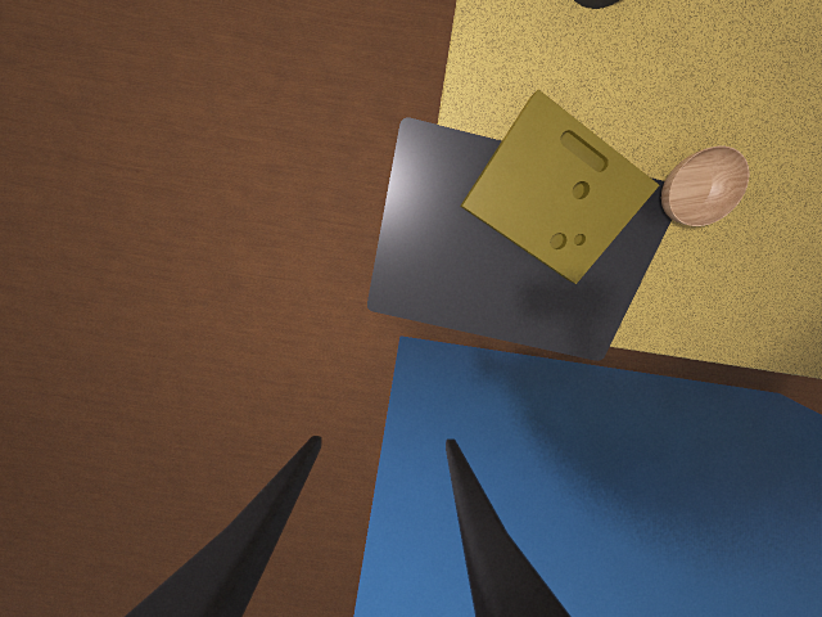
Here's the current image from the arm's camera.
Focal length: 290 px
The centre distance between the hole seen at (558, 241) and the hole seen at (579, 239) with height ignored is 27 mm.
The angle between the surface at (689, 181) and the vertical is 90°.
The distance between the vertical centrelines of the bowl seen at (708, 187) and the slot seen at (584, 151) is 153 mm.
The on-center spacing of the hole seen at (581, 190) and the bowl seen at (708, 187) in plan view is 144 mm.
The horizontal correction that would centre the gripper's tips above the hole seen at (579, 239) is 228 mm.
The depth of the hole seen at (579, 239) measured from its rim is 10 mm.
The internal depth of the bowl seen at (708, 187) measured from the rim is 28 mm.
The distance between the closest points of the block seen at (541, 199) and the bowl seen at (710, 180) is 9 mm.
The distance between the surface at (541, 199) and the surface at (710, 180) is 217 mm.
